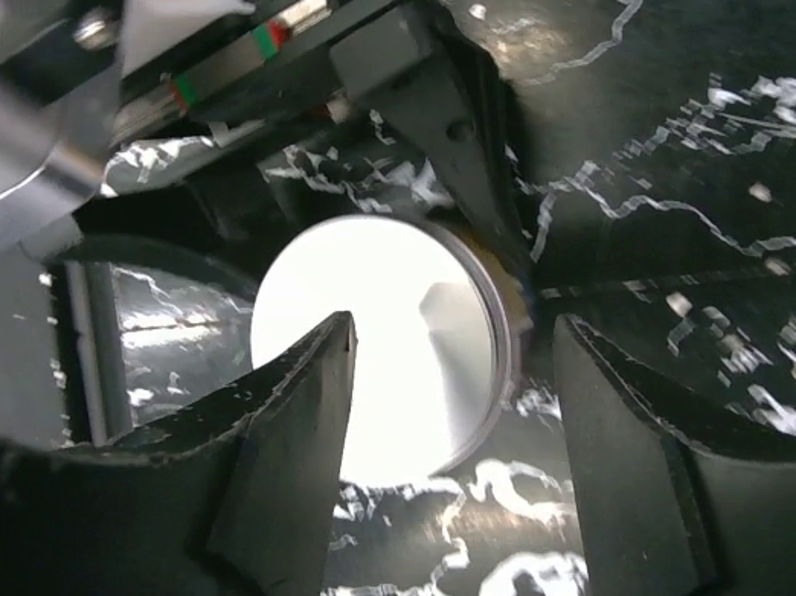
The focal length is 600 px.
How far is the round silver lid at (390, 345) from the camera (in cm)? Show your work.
Physical size ≈ 8.2 cm
Opposite edges: (302, 233), (470, 448)
Apparent size = sqrt((470 - 302)^2 + (448 - 233)^2) = 273 px
Depth = focal length * physical size / apparent size = 600 * 8.2 / 273 = 18.0 cm
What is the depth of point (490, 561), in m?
0.245
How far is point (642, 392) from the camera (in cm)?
9.4
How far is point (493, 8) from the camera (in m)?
0.234
